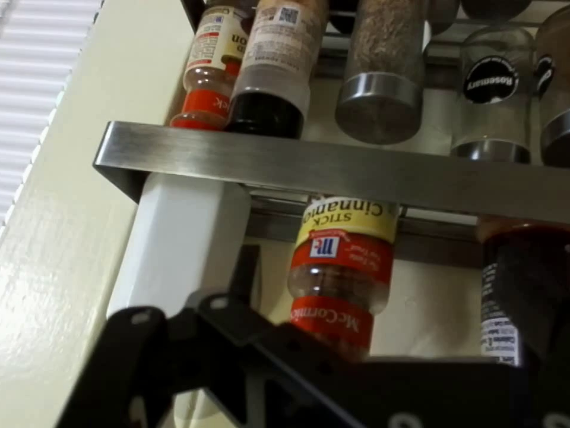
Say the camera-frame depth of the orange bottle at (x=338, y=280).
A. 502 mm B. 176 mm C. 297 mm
B. 176 mm
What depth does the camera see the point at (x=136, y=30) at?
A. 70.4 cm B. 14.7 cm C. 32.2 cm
C. 32.2 cm
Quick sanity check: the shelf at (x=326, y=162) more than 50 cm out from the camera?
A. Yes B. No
B. No
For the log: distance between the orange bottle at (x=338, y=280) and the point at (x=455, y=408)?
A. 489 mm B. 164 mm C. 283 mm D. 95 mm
D. 95 mm
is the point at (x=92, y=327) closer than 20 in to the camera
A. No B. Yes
B. Yes
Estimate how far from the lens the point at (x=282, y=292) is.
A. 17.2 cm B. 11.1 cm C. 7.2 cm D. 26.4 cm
D. 26.4 cm
